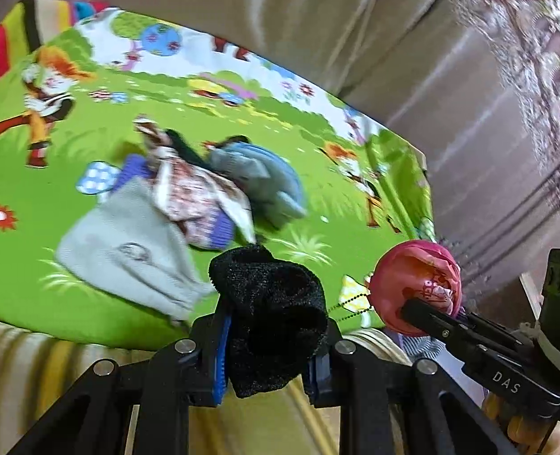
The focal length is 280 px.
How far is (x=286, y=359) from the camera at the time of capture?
0.082 m

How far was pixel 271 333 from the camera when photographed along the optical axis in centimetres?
8.6

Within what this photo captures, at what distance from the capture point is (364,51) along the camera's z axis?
590mm

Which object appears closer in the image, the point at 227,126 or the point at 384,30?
the point at 227,126

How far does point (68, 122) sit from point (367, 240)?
480 millimetres

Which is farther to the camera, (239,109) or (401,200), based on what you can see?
(401,200)

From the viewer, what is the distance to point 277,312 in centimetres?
8.5

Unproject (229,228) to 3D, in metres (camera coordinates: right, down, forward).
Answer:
(-0.050, 0.001, 0.272)

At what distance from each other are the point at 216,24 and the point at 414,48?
0.500 metres

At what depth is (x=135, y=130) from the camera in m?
0.310

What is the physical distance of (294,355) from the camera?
80 millimetres

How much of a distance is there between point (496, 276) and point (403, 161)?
150.3 centimetres

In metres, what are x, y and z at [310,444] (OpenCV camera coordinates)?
(0.021, 0.131, 0.128)

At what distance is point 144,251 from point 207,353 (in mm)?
172

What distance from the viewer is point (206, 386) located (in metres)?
0.064

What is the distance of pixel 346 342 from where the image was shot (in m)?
0.082

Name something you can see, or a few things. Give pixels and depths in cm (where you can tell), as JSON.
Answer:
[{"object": "striped sofa cushion", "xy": [44, 364], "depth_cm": 10.1}, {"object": "floral scarf", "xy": [196, 190], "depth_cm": 24.2}, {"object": "grey cloth", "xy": [129, 252], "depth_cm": 20.7}, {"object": "black fuzzy cloth", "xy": [272, 315], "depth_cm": 8.5}, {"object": "green cartoon mat", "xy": [22, 199]}]

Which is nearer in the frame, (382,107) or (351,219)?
(351,219)
